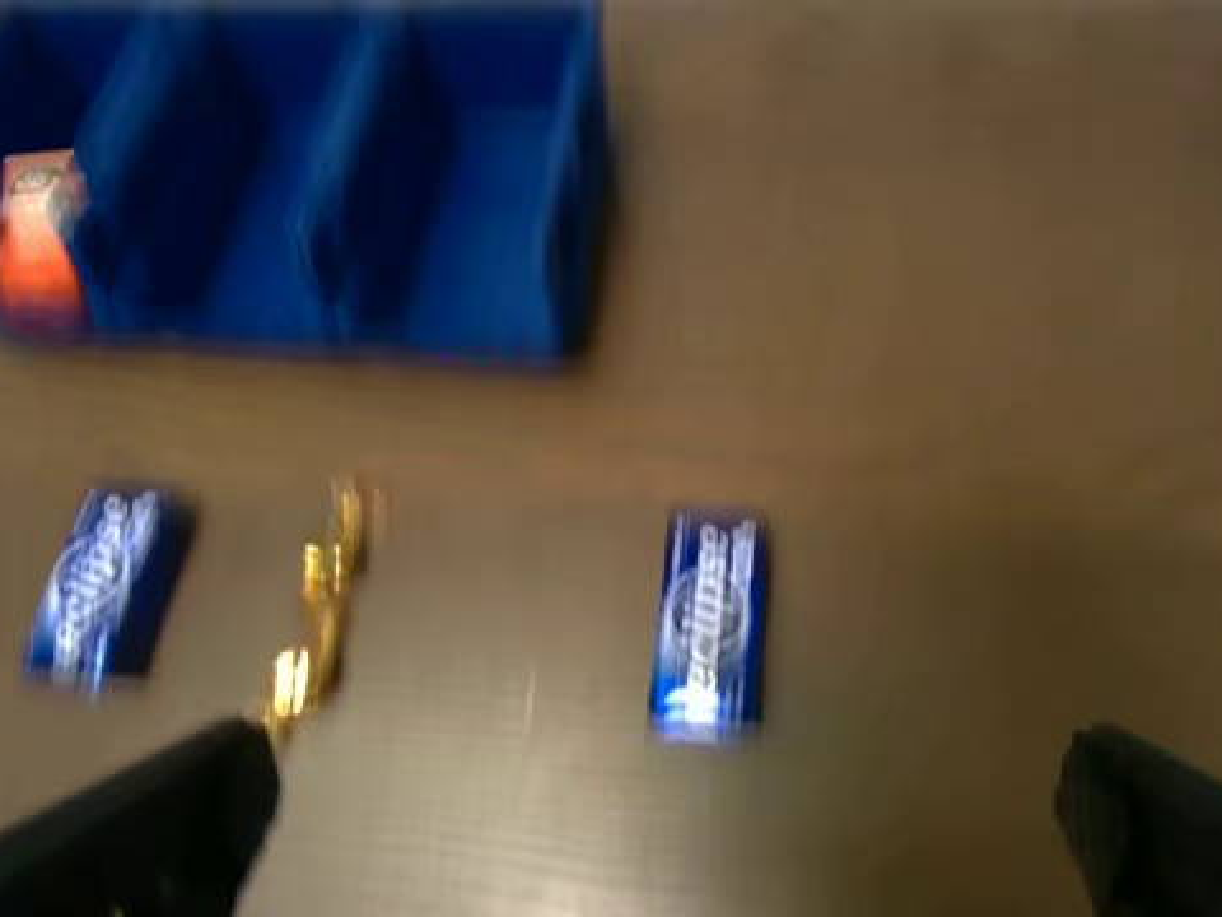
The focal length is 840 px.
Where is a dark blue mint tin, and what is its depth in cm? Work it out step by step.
Pixel: (716, 576)
Edge pixels: (661, 622), (762, 631)
Size in pixels = sqrt((762 - 661)^2 + (631 - 622)^2) = 101 px
Actual size: about 3.7 cm
Depth = focal length * actual size / size in pixels = 840 * 3.7 / 101 = 30.8 cm
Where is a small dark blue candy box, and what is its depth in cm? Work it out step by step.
Pixel: (115, 571)
Edge pixels: (78, 683), (143, 488)
Size in pixels = sqrt((143 - 78)^2 + (683 - 488)^2) = 206 px
Actual size: about 7.8 cm
Depth = focal length * actual size / size in pixels = 840 * 7.8 / 206 = 31.8 cm
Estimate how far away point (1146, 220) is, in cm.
39.4
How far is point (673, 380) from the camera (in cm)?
37.2
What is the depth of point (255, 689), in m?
0.325
